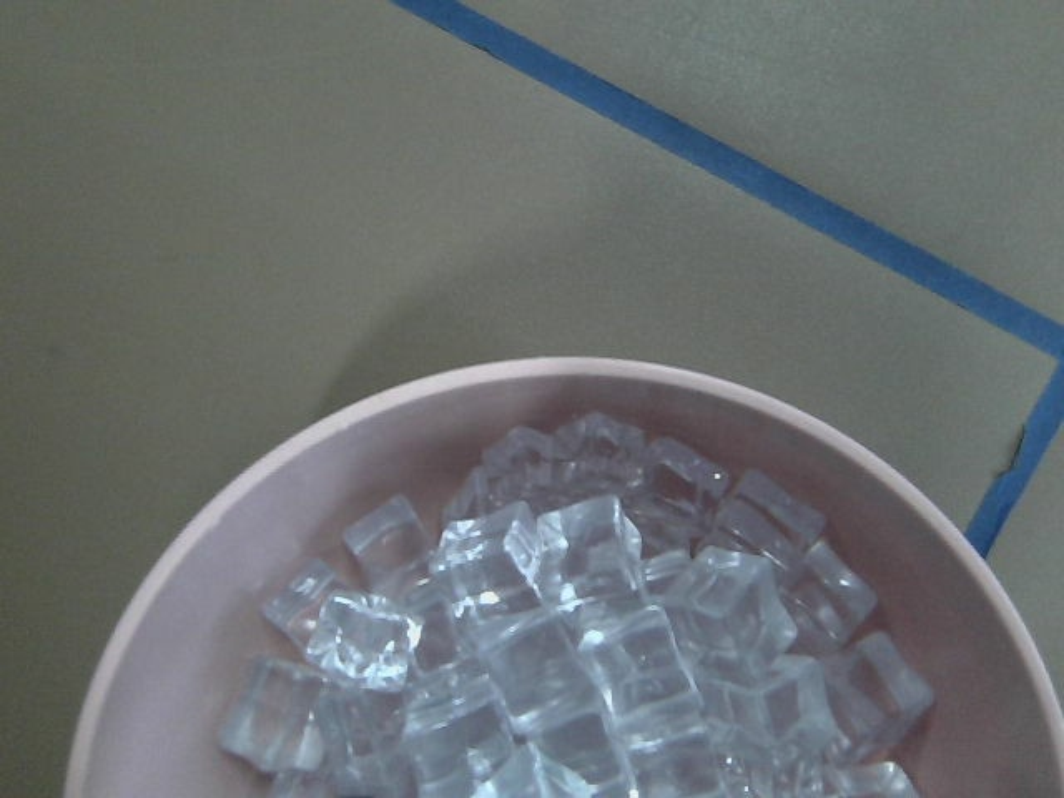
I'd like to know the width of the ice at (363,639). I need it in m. 0.024 m
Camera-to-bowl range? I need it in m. 0.172 m
